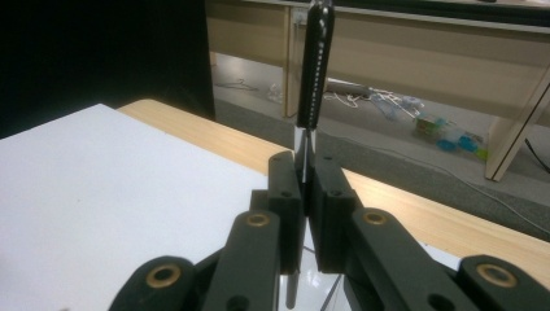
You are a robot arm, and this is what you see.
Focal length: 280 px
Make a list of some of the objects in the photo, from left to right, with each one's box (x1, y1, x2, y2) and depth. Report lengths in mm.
1. white board: [0, 105, 267, 311], 336 mm
2. white cable: [323, 92, 361, 109], 2064 mm

